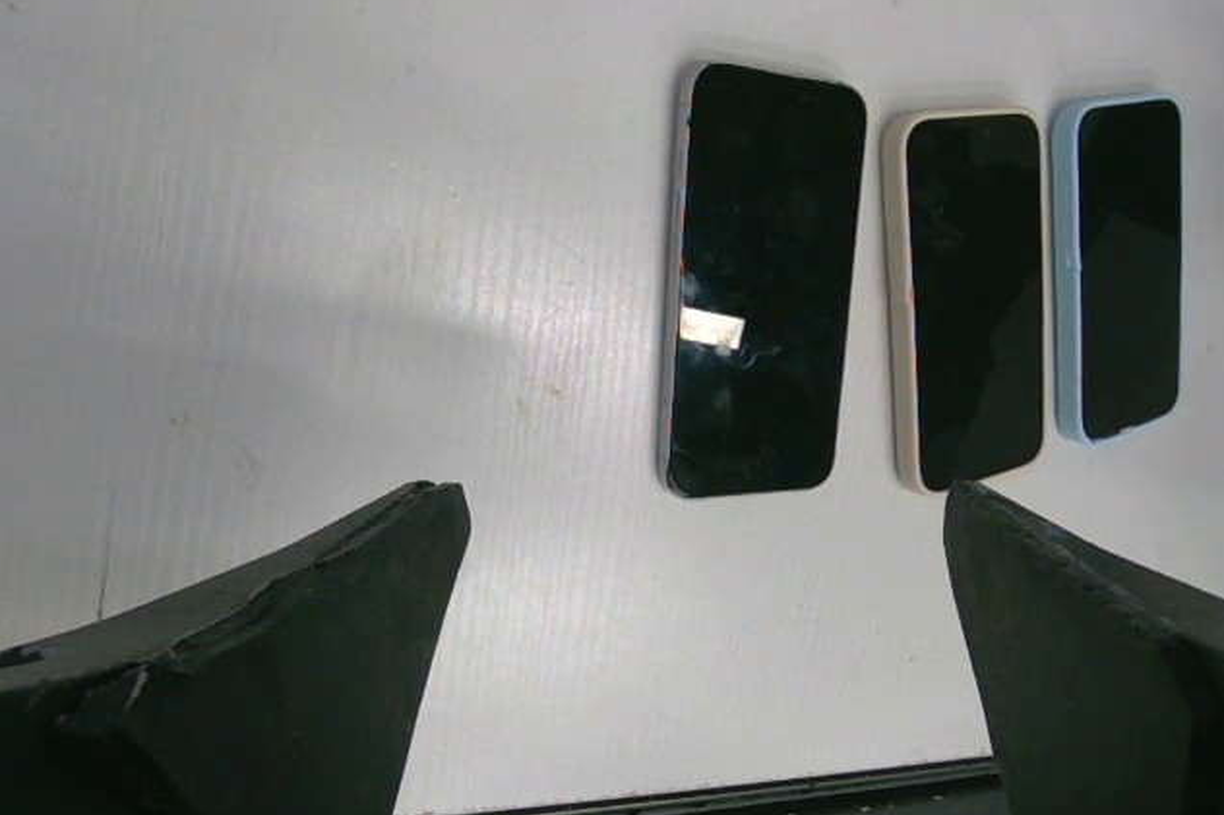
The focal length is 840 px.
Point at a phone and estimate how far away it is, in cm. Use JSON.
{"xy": [771, 126], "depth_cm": 28.0}
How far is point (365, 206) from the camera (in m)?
0.232
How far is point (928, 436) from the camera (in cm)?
33.0
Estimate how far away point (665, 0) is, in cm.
26.4
